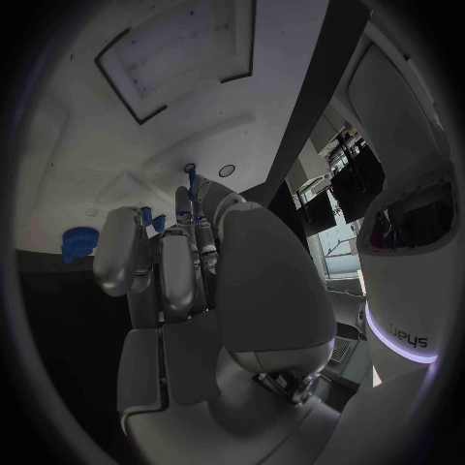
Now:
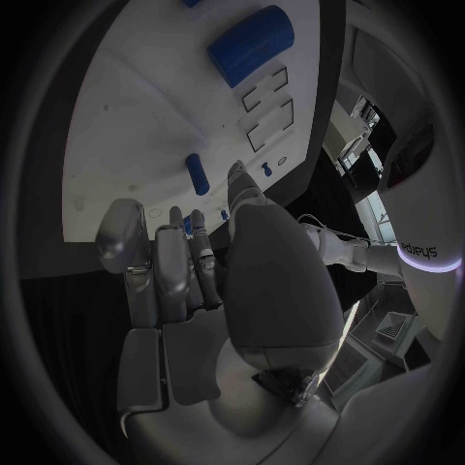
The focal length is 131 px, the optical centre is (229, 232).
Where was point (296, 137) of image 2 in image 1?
[258, 136]
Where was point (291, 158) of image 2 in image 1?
[244, 171]
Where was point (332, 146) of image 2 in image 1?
[293, 180]
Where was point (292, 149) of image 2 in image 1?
[247, 156]
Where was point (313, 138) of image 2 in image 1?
[282, 152]
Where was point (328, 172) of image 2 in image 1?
[285, 203]
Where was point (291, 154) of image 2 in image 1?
[244, 165]
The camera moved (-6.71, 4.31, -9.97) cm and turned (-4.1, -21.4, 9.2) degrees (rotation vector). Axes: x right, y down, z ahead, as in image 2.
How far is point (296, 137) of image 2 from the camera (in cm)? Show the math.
Same point in image 1: (258, 136)
Lens distortion: too large to triangulate
Depth by eye ≈ 20.5 cm
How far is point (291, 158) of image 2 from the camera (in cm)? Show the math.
Same point in image 1: (244, 171)
Lens distortion: too large to triangulate
Depth by eye ≈ 26.5 cm
